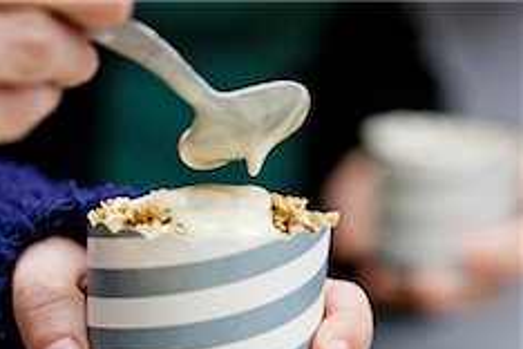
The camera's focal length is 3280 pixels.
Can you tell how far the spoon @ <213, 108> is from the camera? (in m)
0.963

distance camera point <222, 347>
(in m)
0.914

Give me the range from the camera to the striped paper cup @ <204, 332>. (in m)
0.912

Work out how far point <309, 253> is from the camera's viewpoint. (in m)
0.922

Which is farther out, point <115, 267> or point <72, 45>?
point <72, 45>

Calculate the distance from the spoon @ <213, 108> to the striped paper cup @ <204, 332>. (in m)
0.085

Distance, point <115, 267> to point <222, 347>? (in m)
0.038

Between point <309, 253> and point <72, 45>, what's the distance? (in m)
0.172

